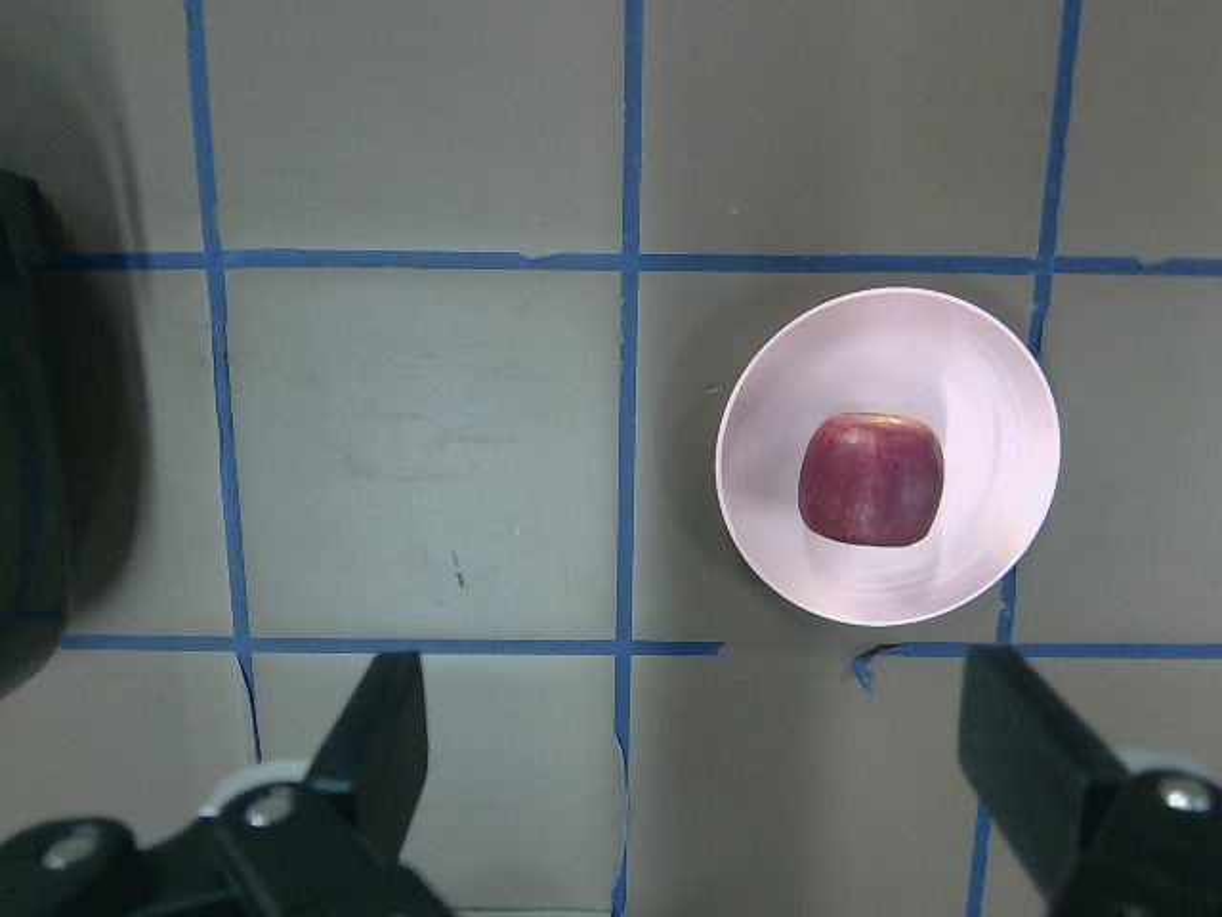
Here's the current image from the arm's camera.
Input: If a label said the apple is shorter than the plate at <963, 373>, would the label be inaccurate?
Output: no
Input: Which way should the apple slide to get closer to the centre of the photo, right or left?
Output: left
Input: If this photo were cut into a left photo and a right photo, which one, right or left, would the apple mostly fit into?
Output: right
